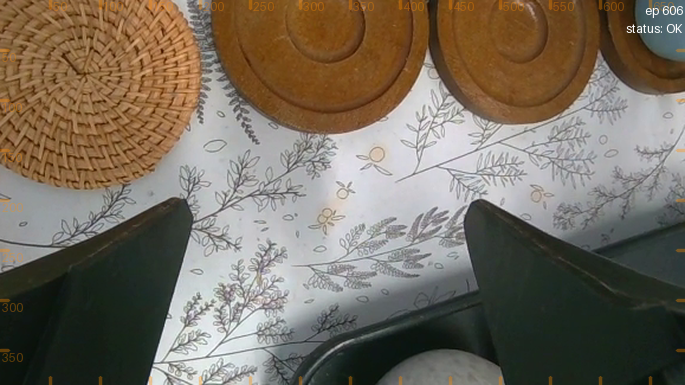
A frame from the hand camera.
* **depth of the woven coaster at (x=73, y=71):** 194 mm
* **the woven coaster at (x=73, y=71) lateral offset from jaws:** Left: 108 mm
